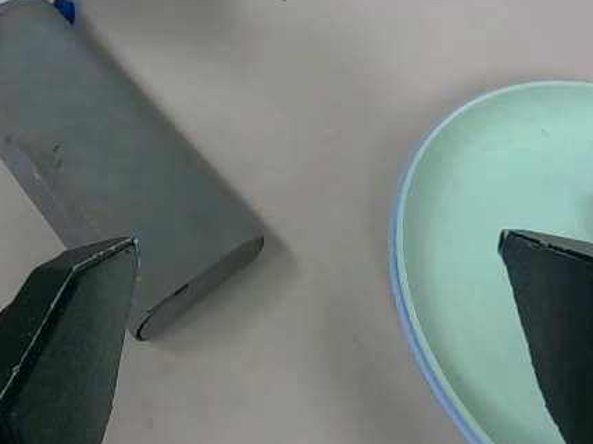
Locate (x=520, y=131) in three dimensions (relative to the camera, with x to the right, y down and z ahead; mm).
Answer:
(103, -42, 259)

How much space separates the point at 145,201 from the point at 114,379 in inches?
4.87

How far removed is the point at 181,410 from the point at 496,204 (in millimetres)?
155

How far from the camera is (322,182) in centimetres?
24.5

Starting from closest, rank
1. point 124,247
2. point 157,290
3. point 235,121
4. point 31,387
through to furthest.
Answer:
point 31,387
point 124,247
point 157,290
point 235,121

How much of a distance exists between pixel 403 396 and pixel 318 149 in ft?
0.365

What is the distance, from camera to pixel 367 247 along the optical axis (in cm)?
23.5

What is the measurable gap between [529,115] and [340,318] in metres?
0.132

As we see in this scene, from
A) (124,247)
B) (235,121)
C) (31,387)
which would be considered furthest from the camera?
(235,121)

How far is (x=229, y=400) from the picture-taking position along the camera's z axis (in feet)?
0.658

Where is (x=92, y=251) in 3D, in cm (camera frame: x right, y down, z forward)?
(-3.3, 0.5, 8.7)

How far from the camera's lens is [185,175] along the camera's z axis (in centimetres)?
21.4

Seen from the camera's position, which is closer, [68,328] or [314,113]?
[68,328]

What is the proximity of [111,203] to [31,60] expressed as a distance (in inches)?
3.09

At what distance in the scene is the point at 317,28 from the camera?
0.938 ft

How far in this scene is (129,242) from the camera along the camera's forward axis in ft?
0.326

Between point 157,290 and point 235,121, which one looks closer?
point 157,290

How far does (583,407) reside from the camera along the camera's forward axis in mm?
81

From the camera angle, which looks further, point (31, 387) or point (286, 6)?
point (286, 6)

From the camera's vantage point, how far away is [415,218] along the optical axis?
225 millimetres

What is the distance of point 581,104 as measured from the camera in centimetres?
26.3

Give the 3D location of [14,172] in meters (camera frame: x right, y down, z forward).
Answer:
(-0.112, -0.020, 0.210)

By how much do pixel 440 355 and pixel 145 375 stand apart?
108mm
